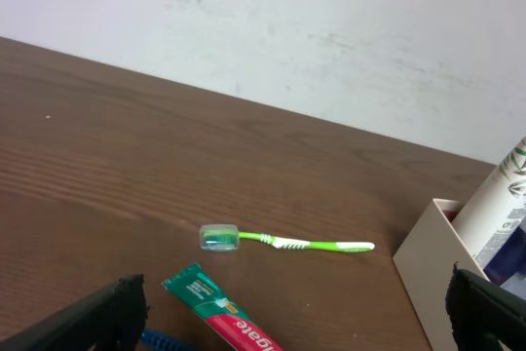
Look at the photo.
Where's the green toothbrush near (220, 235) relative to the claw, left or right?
left
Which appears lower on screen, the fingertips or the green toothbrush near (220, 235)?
the fingertips
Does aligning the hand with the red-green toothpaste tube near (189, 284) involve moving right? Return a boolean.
false
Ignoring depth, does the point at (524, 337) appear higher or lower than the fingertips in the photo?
lower
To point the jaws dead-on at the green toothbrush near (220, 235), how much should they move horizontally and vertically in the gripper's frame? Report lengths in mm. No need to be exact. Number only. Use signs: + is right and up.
-68, -114
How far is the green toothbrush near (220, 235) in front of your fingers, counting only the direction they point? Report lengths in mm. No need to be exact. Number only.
179
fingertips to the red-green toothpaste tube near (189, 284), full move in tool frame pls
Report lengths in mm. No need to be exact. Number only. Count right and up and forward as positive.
-83, -120, 122
